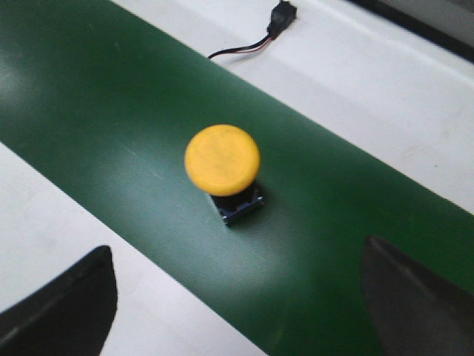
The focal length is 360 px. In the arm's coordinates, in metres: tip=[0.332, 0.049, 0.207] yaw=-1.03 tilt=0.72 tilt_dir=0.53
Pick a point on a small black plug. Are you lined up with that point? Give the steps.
Small black plug: at (284, 14)
Going straight down, the gripper lands at: (241, 289)
Error right in the picture ≈ 0.048 m
Error up in the picture ≈ 0.266 m
Picture right, in the arm's axes = (cos(yaw), sin(yaw)) = (cos(-1.03), sin(-1.03)) = (0.515, -0.857)
Picture up, in the arm's axes = (-sin(yaw), cos(yaw)) = (0.857, 0.515)
Move = error right × picture right + error up × picture up = 0.048 × (0.515, -0.857) + 0.266 × (0.857, 0.515) = (0.253, 0.096) m
Target = tip + move = (0.332, 0.049) + (0.253, 0.096) = (0.585, 0.145) m
Distance to move = √(0.253² + 0.096²) = 0.271 m
Lined up (within 0.02 m)? 0.271 ≥ 0.02, so no
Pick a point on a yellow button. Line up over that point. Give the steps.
Yellow button: at (223, 155)
Going straight down, the gripper lands at: (241, 289)
Error right in the picture ≈ -0.009 m
Error up in the picture ≈ 0.055 m
Picture right, in the arm's axes = (cos(yaw), sin(yaw)) = (cos(-1.03), sin(-1.03)) = (0.515, -0.857)
Picture up, in the arm's axes = (-sin(yaw), cos(yaw)) = (0.857, 0.515)
Move = error right × picture right + error up × picture up = -0.009 × (0.515, -0.857) + 0.055 × (0.857, 0.515) = (0.042, 0.036) m
Target = tip + move = (0.332, 0.049) + (0.042, 0.036) = (0.374, 0.085) m
Distance to move = √(0.042² + 0.036²) = 0.055 m
Already lined up (within 0.02 m)? 0.055 ≥ 0.02, so no
